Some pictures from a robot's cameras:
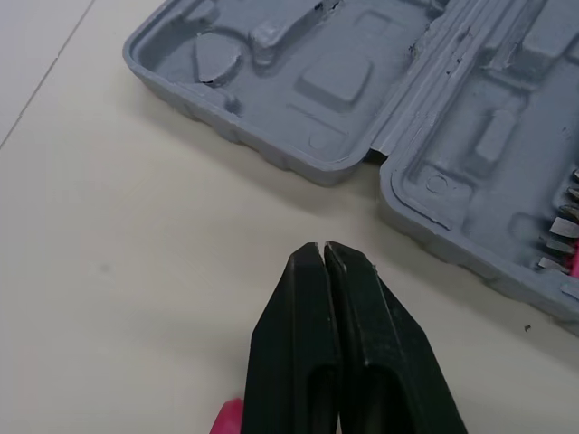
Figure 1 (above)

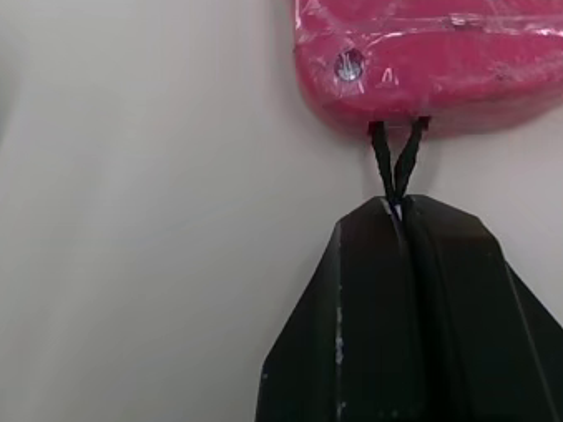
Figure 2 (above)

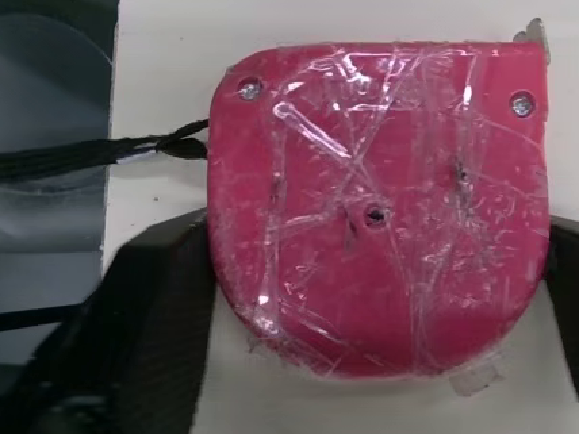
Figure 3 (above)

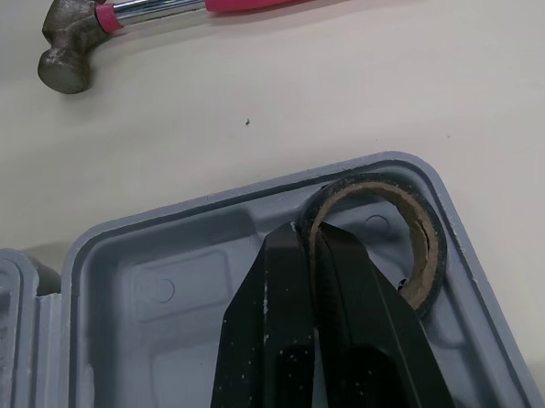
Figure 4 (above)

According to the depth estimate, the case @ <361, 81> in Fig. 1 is 15.6cm from the camera.
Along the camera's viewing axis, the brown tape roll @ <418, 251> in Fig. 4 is 9.9cm out.
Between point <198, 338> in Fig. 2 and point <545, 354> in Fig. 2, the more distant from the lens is point <198, 338> in Fig. 2.
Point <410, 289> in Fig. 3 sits 8.1cm from the camera.
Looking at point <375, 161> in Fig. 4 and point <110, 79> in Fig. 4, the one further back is point <110, 79> in Fig. 4.
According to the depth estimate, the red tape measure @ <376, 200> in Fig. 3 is 8.3cm from the camera.
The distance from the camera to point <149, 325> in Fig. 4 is 11.2cm.
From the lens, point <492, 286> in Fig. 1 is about 13.1cm away.
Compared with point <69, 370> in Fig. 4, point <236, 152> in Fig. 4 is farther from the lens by 3.7cm.
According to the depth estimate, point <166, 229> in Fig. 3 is 8.8cm from the camera.
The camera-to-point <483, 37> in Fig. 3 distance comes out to 9.6cm.
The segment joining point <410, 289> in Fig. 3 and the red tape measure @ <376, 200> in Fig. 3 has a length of 1.5cm.
